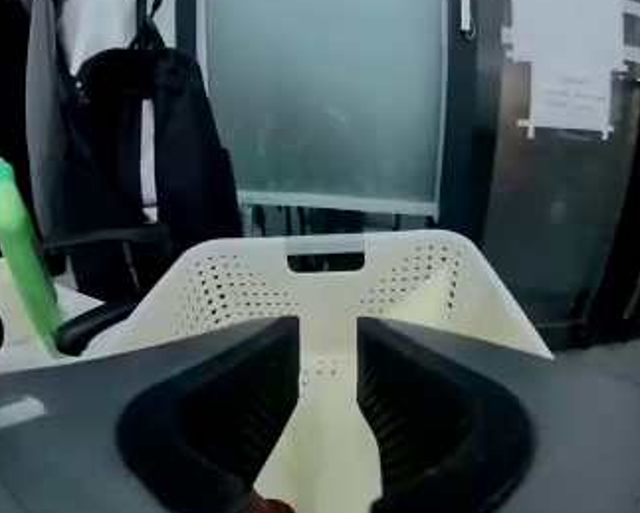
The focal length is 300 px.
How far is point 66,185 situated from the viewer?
418mm

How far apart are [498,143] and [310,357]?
2.981 feet

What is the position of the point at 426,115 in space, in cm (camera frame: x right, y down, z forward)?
(36.1, -45.1, 87.6)

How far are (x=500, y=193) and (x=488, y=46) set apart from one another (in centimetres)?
49.6

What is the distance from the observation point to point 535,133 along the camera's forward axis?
801mm

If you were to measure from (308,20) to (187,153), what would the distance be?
691 millimetres

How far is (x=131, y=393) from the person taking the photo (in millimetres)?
53

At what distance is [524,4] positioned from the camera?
1.951 ft

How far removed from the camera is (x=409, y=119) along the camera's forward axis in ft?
2.933

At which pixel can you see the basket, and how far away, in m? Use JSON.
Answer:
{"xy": [323, 248], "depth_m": 0.274}

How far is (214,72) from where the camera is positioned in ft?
3.037

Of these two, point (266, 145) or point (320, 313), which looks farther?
point (266, 145)

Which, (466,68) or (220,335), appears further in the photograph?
(466,68)

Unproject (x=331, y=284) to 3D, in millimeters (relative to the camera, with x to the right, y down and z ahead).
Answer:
(11, 26, 292)

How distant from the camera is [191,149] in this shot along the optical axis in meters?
0.481

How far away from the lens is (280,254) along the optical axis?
279 mm

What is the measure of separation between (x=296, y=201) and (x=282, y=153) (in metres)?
0.186

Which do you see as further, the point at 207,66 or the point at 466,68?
the point at 207,66
